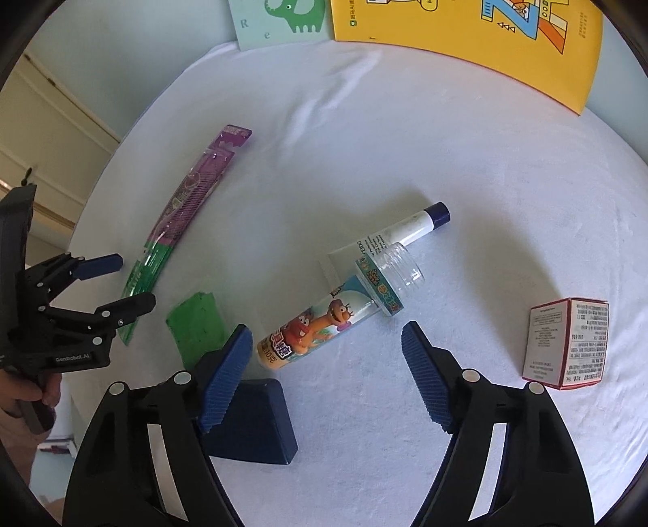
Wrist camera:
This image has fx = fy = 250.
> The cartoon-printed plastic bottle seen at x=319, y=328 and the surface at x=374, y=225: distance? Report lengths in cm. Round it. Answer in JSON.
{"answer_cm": 7}
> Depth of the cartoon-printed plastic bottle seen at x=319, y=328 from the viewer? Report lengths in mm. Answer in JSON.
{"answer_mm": 115}
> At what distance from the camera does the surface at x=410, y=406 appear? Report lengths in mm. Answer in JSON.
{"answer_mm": 114}
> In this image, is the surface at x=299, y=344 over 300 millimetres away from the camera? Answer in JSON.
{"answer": false}
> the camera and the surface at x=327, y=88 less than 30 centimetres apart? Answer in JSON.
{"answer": true}
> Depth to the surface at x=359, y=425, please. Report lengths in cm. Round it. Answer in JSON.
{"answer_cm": 12}
